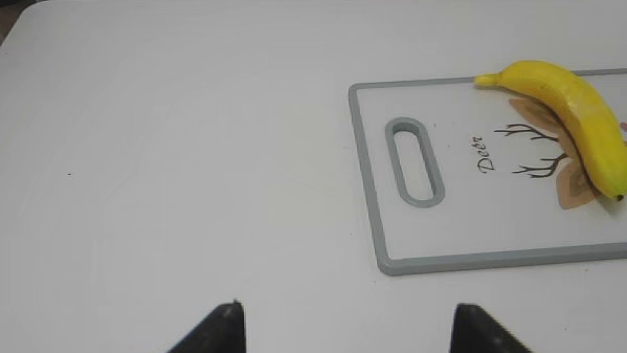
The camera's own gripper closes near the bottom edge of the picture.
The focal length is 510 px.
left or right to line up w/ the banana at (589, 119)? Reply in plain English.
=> The banana at (589, 119) is positioned to the gripper's right.
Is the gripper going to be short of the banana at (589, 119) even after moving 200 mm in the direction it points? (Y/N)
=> Y
